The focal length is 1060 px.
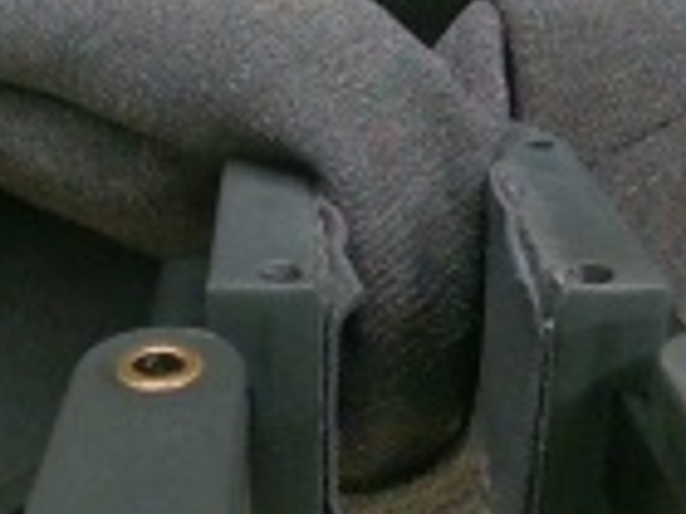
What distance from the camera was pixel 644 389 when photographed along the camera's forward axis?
0.267 ft

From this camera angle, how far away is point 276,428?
0.269ft

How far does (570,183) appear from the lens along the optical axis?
96 millimetres

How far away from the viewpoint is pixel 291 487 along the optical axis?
0.084 meters

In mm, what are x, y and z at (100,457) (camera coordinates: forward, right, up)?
(64, -15, -12)

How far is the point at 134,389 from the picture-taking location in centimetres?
7.1

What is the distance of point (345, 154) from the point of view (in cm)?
9.7

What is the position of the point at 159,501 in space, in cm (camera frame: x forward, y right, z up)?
(6.1, -1.0, -1.4)

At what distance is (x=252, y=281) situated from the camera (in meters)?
0.079

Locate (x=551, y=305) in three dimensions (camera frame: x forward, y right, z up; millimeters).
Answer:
(80, 15, -3)

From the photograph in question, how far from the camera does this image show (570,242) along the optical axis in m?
0.086

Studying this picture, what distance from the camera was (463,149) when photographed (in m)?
0.103
